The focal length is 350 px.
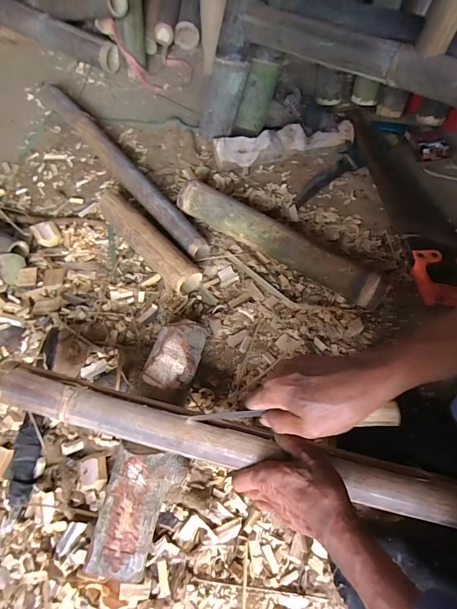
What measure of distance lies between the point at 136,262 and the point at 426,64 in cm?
57.5

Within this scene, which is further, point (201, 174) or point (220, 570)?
point (201, 174)

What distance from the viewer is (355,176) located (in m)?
0.754

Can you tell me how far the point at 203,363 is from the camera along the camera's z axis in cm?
56.9

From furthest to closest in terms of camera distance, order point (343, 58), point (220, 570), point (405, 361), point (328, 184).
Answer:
point (328, 184) → point (343, 58) → point (220, 570) → point (405, 361)

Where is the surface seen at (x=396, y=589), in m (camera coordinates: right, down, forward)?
(0.138, 0.234, 0.287)

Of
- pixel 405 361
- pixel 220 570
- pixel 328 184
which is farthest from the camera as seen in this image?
pixel 328 184

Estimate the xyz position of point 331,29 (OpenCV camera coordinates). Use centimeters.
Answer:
(17.8, -47.5, 60.3)

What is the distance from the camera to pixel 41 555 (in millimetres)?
445

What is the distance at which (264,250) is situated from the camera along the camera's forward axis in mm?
629

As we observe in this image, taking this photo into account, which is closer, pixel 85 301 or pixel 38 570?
pixel 38 570

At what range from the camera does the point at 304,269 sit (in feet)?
1.981

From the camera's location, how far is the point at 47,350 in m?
0.576

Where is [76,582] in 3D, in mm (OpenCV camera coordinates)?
(-184, 337, 424)

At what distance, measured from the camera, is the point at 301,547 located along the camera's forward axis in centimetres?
43.8

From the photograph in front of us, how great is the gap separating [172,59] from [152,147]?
0.356 meters

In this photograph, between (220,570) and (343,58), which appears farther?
(343,58)

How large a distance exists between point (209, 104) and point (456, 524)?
31.67 inches

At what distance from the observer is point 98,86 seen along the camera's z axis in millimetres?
932

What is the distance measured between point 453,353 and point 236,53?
650 millimetres

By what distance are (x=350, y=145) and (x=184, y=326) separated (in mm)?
547

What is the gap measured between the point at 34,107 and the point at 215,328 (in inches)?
30.61

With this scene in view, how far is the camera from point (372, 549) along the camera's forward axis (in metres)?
0.316
